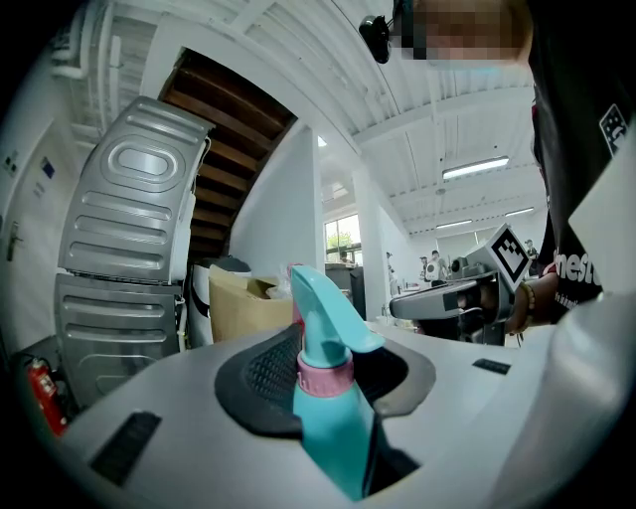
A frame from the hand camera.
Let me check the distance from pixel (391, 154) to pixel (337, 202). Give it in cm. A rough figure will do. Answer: 149 centimetres.
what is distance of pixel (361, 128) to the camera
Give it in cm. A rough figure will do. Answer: 150 centimetres.
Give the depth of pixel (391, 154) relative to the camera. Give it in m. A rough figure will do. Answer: 1.85 metres.
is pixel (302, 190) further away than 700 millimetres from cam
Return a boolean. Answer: True
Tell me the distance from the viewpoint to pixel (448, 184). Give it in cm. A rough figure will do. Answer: 227 centimetres.
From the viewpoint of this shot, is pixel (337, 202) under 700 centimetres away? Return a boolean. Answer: True
